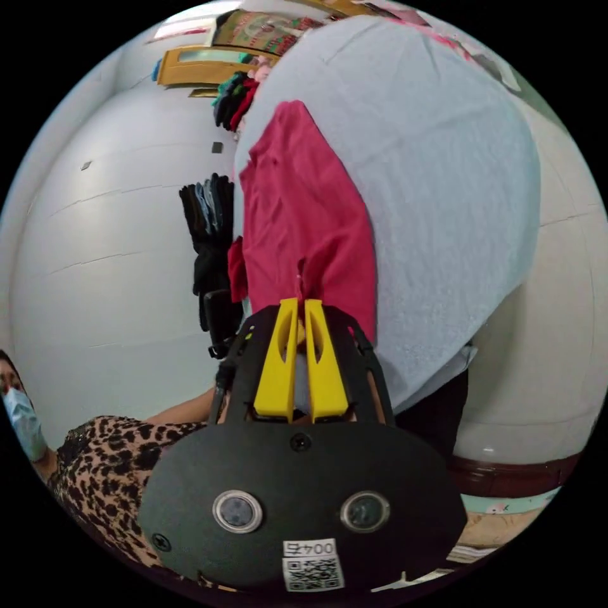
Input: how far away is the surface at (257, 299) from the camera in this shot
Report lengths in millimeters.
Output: 568mm
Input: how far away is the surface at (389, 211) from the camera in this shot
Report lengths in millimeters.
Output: 187mm
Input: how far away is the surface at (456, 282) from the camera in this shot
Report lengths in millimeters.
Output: 141mm
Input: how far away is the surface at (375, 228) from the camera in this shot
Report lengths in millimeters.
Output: 210mm
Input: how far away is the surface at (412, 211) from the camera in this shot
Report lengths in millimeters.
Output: 163mm
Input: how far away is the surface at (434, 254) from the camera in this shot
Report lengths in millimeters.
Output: 155mm
